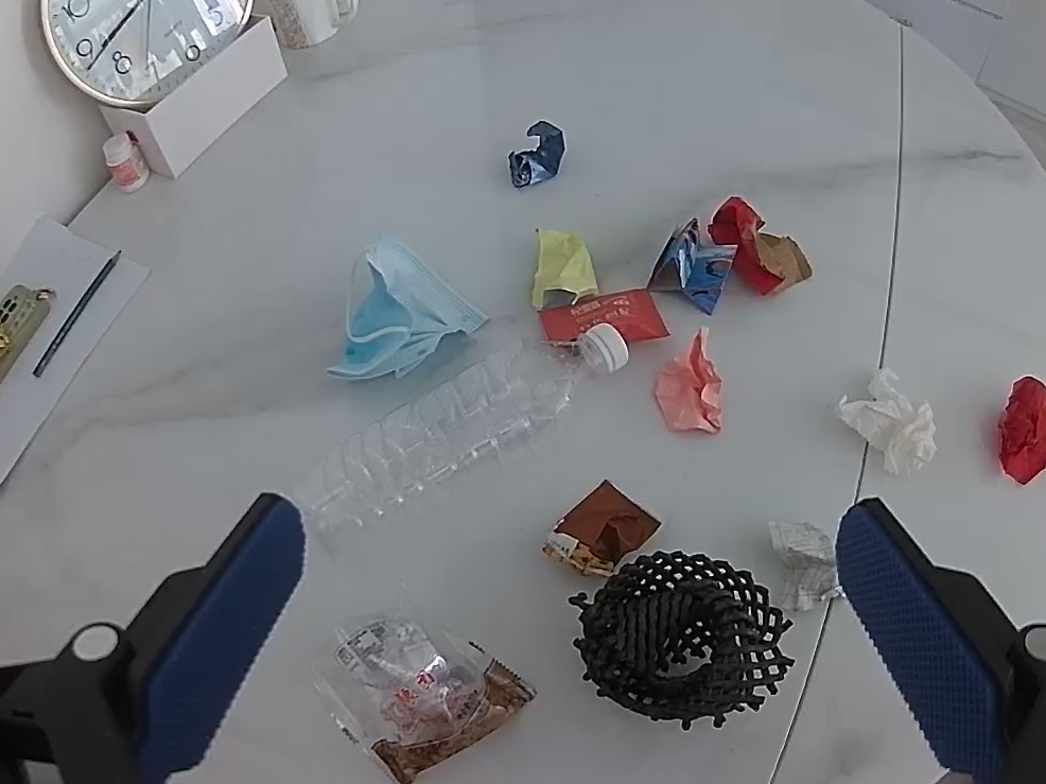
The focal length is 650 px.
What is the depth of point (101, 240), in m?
0.55
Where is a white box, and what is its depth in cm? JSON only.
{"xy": [214, 97], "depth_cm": 61.2}
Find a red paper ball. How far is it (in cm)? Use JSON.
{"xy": [1031, 431], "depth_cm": 38.5}
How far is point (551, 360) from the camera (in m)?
0.47
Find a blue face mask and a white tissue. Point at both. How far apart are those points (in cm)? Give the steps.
Blue face mask: at (395, 325), depth ≈ 43.8 cm
White tissue: at (893, 420), depth ≈ 42.4 cm
Offset in the image plane ≈ 35.9 cm
Depth offset = 43.8 - 42.4 = 1.4 cm
Total distance = √(offset in the image plane² + depth offset²) = √(35.9² + 1.4²) = 35.9 cm
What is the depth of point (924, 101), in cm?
66.5
